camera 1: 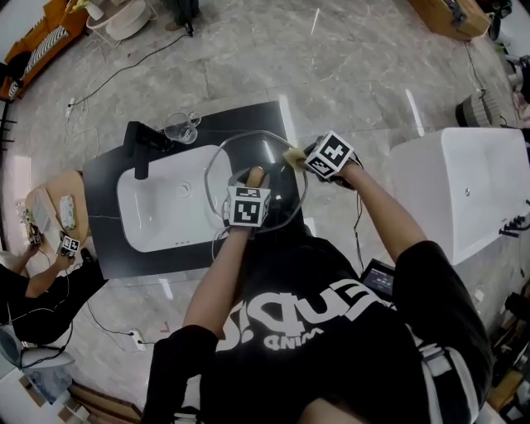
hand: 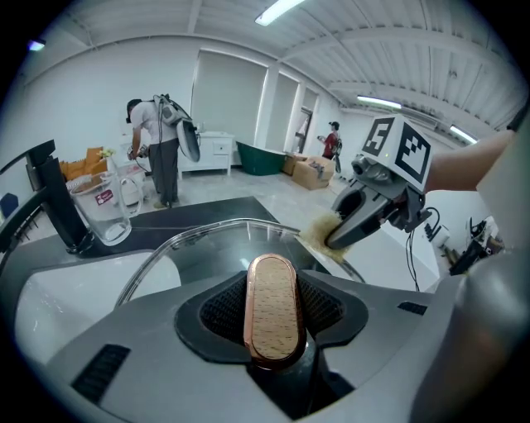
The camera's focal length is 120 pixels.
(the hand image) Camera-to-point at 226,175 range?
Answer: 2.39 metres.
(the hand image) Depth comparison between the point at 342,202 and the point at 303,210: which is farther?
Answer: The point at 303,210.
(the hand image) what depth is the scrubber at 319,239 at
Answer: 0.17 metres.
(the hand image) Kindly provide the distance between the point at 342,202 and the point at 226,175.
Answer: 2.51 metres.
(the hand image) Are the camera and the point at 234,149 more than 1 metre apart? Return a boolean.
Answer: True
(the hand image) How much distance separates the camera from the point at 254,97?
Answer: 2.24 metres.
